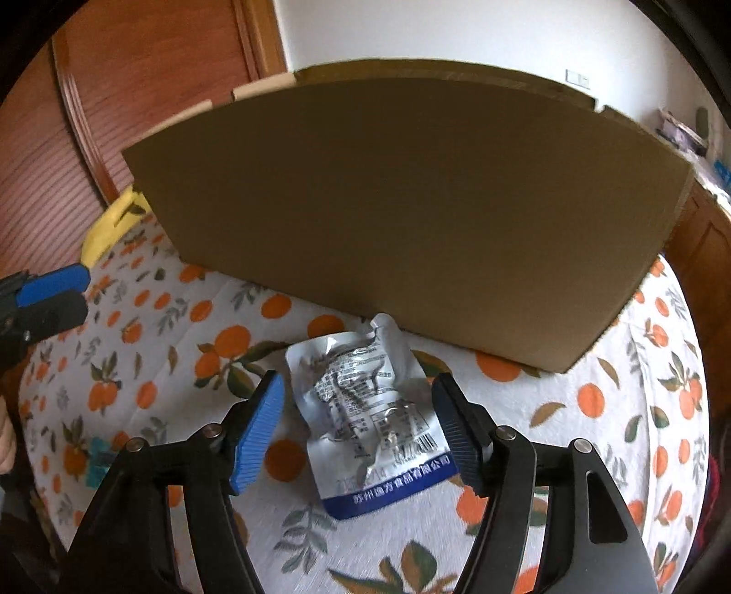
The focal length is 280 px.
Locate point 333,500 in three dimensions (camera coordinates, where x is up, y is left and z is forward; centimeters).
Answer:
(-8.1, 1.0, 9.5)

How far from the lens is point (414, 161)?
7.3cm

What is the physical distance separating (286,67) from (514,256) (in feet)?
7.306

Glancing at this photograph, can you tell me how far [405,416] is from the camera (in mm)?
108

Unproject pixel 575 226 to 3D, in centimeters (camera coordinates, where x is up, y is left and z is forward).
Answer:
(2.3, -6.5, 6.3)

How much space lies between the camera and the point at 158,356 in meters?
0.158

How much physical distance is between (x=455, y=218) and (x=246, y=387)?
13.0 centimetres

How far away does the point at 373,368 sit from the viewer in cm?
11.7

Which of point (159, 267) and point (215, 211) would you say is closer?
point (215, 211)

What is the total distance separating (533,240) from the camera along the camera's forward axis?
0.245ft

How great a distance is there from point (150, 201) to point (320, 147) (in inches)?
6.80

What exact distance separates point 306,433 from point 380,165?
4.58 inches

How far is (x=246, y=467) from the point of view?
2.63 inches

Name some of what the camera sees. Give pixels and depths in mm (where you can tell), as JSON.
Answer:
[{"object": "silver snack pouch", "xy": [373, 411], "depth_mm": 109}, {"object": "wooden wardrobe", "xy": [137, 105]}, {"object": "cardboard box", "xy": [411, 192], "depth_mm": 82}]

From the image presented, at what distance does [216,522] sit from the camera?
0.134ft

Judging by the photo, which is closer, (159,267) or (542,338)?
(542,338)

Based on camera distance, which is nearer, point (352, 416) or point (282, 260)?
point (352, 416)

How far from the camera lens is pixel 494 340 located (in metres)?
0.122
